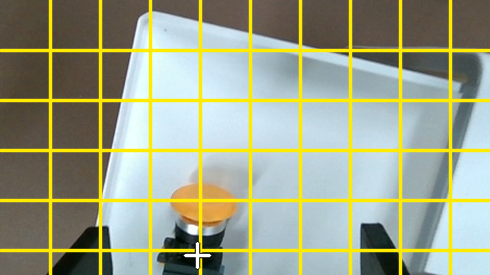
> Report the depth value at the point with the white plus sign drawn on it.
approx. 23.8 cm
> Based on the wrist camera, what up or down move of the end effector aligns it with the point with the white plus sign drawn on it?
4.9 cm down
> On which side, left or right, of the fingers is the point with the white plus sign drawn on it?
left
